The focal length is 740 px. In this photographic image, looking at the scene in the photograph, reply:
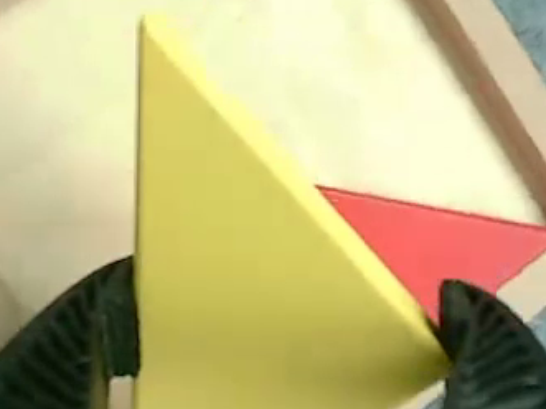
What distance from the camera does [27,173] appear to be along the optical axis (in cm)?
14.0

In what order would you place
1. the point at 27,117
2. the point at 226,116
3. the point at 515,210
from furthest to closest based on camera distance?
the point at 515,210
the point at 27,117
the point at 226,116

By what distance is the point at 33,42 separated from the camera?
0.14 m

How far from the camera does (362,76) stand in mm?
157

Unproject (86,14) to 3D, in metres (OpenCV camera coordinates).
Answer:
(-0.036, -0.037, 0.142)

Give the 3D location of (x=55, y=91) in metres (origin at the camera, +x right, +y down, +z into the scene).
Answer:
(-0.042, -0.022, 0.141)

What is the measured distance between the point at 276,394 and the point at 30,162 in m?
0.06

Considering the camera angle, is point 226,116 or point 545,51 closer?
point 226,116

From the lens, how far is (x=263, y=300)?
0.355 ft

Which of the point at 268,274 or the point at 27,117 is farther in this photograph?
the point at 27,117

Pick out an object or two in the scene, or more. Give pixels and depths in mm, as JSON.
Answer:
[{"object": "red triangle", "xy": [447, 246], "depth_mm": 153}, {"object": "yellow triangle", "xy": [233, 360], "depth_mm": 113}]

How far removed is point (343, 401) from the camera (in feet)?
0.38

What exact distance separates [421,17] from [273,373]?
86 mm

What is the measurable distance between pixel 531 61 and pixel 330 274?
0.08m

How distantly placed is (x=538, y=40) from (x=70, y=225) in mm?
111

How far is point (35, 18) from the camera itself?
0.14 m

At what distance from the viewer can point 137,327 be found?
112mm

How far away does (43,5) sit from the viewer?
139 millimetres
